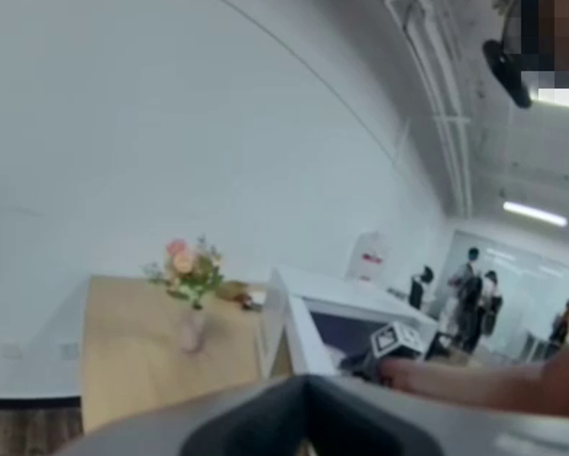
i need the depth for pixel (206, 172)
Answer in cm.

Around 102.9 centimetres.

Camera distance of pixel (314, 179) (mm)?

I'd estimate 1506 millimetres.

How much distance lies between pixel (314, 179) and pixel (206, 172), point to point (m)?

Roughly 0.744 metres.

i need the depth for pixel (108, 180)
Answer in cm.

Close to 75.6 centimetres.

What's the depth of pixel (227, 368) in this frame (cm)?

Its depth is about 46.1 centimetres.

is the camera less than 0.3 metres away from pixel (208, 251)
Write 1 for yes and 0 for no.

0

